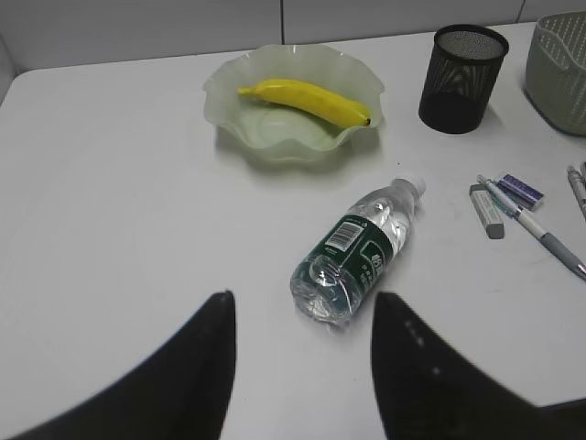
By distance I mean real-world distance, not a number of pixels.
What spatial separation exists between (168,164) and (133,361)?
0.234 meters

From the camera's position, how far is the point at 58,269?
1.396 feet

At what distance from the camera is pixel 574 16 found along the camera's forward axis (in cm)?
57.3

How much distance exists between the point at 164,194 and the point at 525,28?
630mm

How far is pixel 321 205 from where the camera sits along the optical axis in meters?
0.477

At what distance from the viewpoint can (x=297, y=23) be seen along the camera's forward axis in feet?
2.249

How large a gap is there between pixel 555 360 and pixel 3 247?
0.506 m

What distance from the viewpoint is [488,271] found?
0.419 meters

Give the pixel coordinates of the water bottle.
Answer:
(359, 252)

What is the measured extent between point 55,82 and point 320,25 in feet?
1.293

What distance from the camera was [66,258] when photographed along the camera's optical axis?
43.5cm

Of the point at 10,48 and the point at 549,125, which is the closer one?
the point at 549,125

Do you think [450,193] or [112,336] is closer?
[112,336]

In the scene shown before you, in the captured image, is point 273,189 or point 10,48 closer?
point 273,189

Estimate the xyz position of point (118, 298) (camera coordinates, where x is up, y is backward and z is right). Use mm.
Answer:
(-86, -404, -156)

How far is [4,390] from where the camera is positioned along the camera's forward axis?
35.0 cm

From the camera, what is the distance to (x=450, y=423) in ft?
0.215

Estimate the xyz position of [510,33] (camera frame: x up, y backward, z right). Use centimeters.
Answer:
(26.8, -72.4, 34.6)
